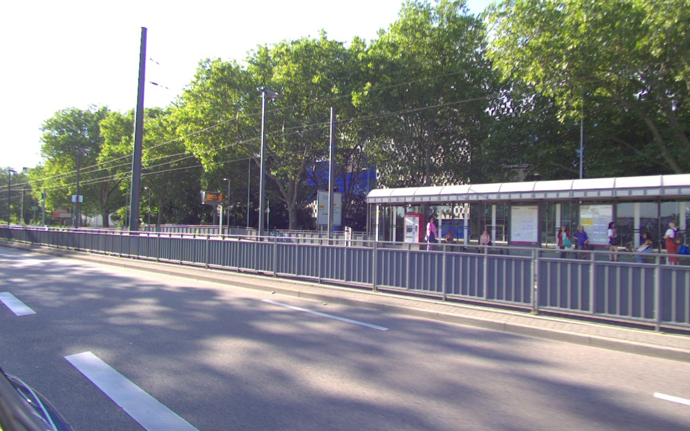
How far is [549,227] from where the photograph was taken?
665 inches

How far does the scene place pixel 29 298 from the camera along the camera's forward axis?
7654 millimetres

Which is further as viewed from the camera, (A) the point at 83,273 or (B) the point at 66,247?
(B) the point at 66,247

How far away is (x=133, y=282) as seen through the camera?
9897 millimetres

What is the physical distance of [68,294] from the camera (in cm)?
805

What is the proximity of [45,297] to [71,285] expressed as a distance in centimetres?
175

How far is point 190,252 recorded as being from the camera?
11.4m

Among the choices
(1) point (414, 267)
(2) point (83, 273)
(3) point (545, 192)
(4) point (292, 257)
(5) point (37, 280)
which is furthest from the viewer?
(3) point (545, 192)

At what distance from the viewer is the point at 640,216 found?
49.2ft

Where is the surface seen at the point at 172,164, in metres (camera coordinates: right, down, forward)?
(-23.25, -6.72, 52.23)

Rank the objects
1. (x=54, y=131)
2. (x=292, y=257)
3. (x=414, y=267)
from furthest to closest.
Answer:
(x=54, y=131), (x=292, y=257), (x=414, y=267)

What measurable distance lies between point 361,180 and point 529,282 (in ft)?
171

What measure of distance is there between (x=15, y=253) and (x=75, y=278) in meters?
12.3

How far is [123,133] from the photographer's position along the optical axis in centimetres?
5589

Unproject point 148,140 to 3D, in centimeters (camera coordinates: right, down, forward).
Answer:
(-2338, -868, 4619)

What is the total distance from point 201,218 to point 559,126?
60.1m

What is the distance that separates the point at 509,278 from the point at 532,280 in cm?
32

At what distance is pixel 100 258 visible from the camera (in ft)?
48.8

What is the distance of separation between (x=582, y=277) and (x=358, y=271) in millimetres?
3778

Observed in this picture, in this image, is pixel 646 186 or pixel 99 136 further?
pixel 99 136

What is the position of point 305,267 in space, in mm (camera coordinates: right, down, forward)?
(-852, 1097, 8436)

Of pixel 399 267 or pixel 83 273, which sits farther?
pixel 83 273

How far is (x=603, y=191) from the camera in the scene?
14254 mm
